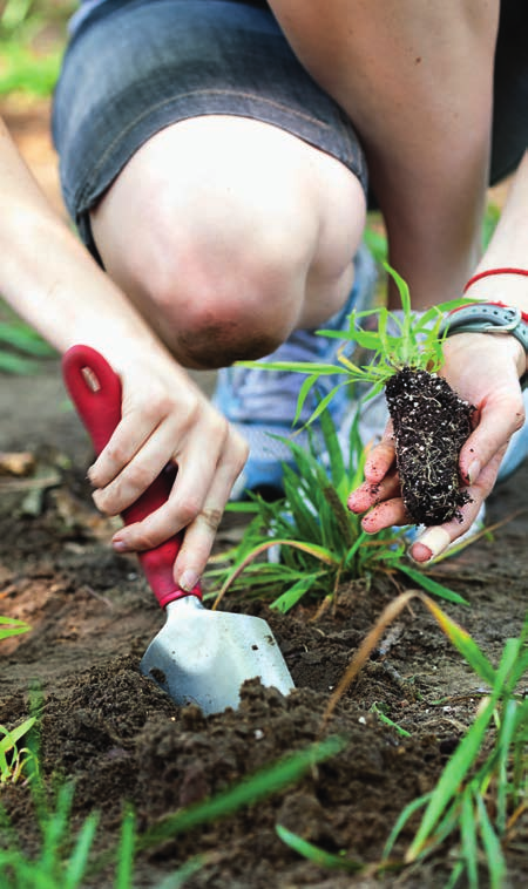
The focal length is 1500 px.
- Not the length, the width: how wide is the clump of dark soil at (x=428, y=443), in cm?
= 3.9
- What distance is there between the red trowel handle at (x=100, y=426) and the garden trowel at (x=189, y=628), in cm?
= 12.5
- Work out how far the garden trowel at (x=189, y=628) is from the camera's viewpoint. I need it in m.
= 0.798
